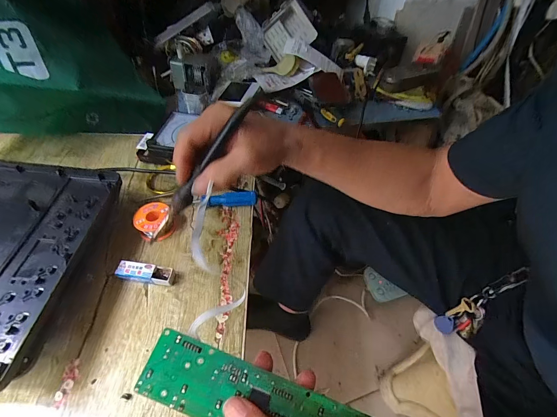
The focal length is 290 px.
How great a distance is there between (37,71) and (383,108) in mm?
760

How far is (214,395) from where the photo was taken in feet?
0.700

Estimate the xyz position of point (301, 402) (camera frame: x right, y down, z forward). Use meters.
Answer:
(0.018, 0.147, 0.217)

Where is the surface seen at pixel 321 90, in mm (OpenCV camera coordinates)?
(117, -321, 780)

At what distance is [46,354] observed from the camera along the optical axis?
32.8 cm

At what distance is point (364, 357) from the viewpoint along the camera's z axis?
2.572 ft

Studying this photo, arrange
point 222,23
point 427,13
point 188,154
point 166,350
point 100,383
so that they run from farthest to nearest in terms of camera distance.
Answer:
point 427,13
point 222,23
point 100,383
point 188,154
point 166,350

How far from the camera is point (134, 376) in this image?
1.042 ft

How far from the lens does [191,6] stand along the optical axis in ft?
2.464

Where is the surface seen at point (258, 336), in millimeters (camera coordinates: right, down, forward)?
(-55, 347, 779)

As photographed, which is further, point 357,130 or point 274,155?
point 357,130

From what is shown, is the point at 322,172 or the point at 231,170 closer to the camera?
the point at 231,170

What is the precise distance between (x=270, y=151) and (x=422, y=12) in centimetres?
96.7

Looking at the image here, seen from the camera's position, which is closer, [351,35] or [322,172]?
[322,172]

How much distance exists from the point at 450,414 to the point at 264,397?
0.538 meters

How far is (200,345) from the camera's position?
0.736ft

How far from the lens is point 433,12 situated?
0.921 m

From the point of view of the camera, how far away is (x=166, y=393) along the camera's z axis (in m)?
0.210

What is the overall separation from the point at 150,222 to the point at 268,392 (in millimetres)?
295

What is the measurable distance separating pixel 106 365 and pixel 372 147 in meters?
0.413

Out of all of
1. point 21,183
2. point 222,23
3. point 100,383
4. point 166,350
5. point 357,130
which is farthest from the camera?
point 222,23

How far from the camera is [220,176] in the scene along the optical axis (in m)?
0.285

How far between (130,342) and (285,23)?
0.819 metres
